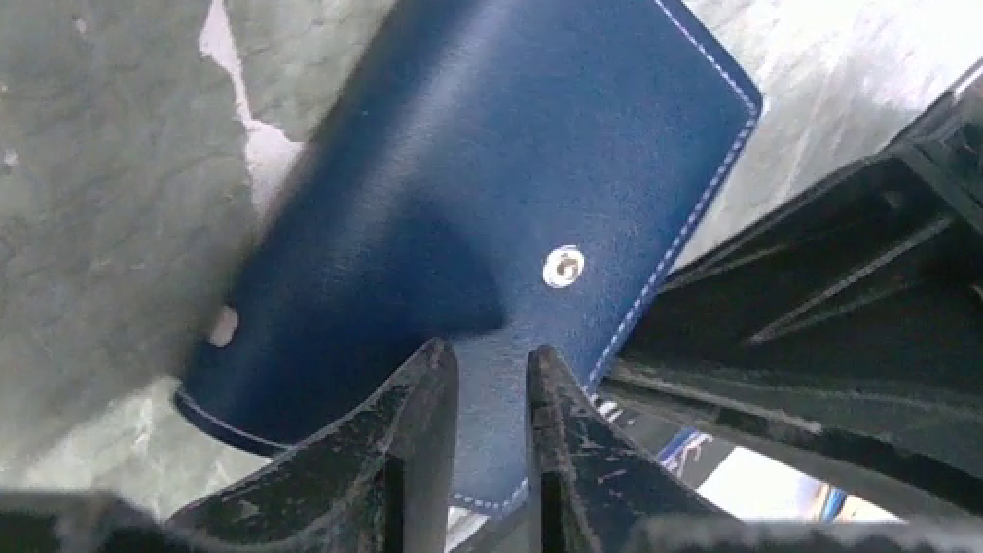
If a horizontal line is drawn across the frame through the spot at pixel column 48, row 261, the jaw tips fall below it.
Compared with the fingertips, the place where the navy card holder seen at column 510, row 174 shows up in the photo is higher.
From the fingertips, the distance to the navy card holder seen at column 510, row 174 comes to 0.032 m.
